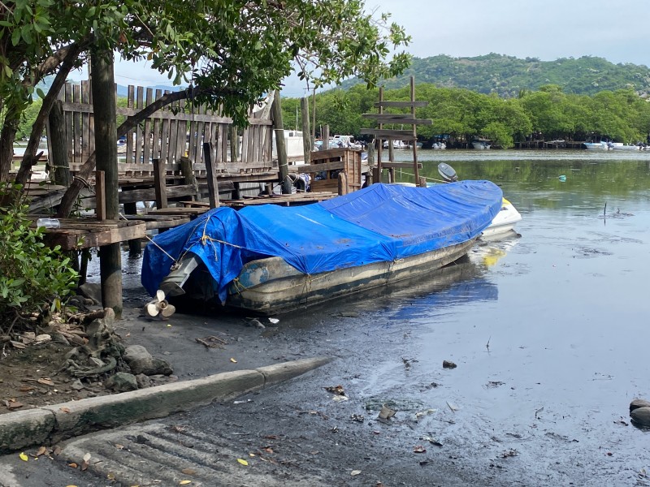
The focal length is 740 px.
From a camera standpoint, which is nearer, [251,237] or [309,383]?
[309,383]

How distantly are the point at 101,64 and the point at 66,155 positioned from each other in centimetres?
283

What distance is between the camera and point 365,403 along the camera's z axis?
7586 millimetres

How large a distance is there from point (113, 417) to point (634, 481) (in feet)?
14.3

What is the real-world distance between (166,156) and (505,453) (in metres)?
9.89

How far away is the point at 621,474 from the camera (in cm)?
630

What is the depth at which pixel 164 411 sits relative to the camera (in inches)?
256

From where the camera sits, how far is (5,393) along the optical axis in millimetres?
6074

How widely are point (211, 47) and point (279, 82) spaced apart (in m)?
1.93

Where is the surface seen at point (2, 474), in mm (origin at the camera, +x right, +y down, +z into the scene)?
(-2204, 1577, 5043)

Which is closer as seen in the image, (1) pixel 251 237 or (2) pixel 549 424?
(2) pixel 549 424

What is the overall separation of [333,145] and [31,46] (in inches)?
2605

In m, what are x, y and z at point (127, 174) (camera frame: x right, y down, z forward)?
(-3.67, -1.27, 13.70)

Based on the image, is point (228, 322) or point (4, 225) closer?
point (4, 225)

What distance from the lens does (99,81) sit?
368 inches

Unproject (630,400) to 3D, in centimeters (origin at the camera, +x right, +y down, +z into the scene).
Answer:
(348, 179, 840)

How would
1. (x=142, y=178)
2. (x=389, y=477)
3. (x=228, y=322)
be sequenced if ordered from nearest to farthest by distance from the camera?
1. (x=389, y=477)
2. (x=228, y=322)
3. (x=142, y=178)

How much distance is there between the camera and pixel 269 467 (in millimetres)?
5629

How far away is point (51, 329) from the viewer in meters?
7.61

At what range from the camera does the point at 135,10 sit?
271 inches

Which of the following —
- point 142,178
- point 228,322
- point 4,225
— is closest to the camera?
point 4,225

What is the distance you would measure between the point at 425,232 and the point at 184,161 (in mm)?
5111

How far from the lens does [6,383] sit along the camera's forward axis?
628 centimetres
